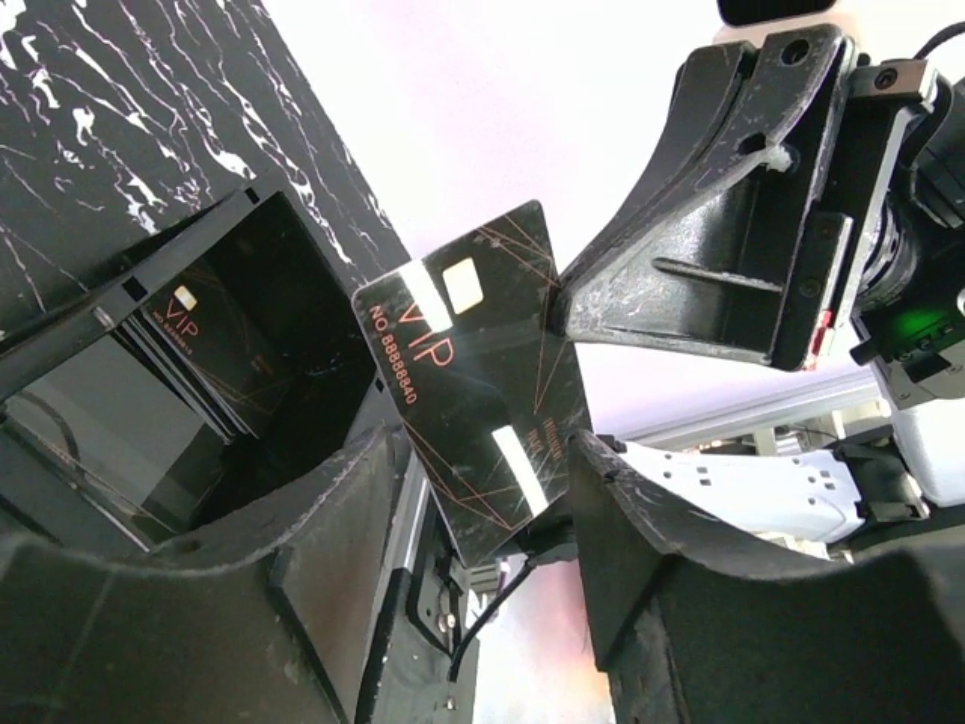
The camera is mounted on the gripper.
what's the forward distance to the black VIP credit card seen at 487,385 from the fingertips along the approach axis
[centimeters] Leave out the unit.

1.0

